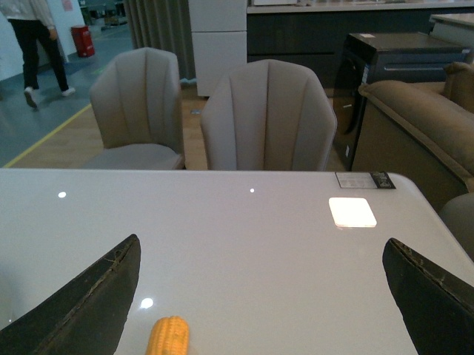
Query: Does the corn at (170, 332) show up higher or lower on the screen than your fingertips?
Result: Lower
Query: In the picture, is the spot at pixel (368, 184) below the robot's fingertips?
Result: No
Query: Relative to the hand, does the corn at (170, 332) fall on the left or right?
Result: Left
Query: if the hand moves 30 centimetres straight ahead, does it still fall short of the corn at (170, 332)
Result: No
